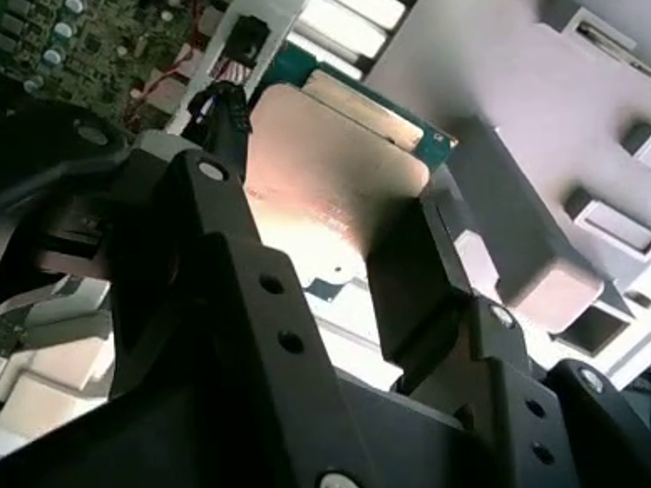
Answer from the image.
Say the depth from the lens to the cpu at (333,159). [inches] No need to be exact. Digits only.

6

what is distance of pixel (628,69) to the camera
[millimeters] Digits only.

353

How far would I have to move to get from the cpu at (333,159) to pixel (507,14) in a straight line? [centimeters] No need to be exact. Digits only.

23

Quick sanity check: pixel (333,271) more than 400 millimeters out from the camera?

no

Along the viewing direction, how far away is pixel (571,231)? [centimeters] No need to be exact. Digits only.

40

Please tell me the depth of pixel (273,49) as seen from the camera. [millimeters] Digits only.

172

